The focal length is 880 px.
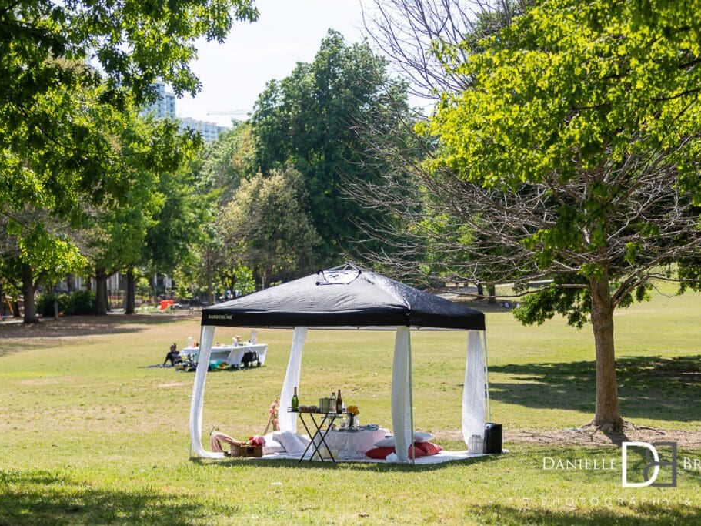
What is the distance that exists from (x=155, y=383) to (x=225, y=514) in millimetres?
17358

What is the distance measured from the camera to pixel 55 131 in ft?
42.8

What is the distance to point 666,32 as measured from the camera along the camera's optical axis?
7.96m

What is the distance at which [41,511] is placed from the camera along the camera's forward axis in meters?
8.53

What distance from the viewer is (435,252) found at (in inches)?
870

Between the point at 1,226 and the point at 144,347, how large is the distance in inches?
413

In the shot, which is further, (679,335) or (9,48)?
(679,335)

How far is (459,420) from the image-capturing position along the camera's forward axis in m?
18.5

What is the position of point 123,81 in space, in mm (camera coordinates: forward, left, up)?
(12576, 3228, 2583)

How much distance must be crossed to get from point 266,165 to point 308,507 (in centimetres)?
7077

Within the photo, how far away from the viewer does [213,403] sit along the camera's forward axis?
21109 mm

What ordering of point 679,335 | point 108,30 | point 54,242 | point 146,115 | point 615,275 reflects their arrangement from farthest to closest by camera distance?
point 146,115, point 679,335, point 615,275, point 54,242, point 108,30

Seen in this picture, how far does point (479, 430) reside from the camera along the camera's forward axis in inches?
605

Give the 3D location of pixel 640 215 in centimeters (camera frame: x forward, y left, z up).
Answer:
(1799, -597, 98)

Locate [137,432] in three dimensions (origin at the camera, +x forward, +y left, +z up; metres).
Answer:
(16.79, 4.05, -3.22)

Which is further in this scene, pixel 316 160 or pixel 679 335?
pixel 316 160

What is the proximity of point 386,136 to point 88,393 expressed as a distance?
1064 cm

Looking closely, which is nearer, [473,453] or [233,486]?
[233,486]

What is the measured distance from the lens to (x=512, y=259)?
1832cm

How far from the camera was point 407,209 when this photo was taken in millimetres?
20089

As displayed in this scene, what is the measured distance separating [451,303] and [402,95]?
31.8ft

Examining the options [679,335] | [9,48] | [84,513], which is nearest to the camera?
[84,513]

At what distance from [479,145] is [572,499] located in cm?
444
